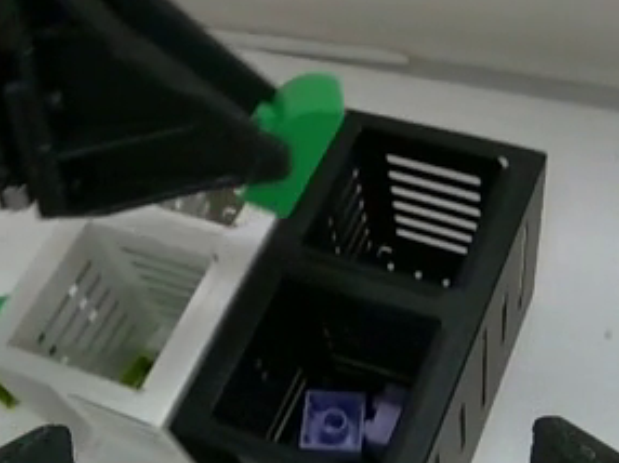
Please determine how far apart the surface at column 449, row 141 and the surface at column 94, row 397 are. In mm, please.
204 millimetres.
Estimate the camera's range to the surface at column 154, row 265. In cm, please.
43.8 centimetres.
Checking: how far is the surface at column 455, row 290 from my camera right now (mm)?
370 millimetres.
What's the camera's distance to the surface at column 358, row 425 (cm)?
43.9 centimetres.
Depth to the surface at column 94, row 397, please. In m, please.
0.371 metres.
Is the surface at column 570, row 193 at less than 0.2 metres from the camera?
No.
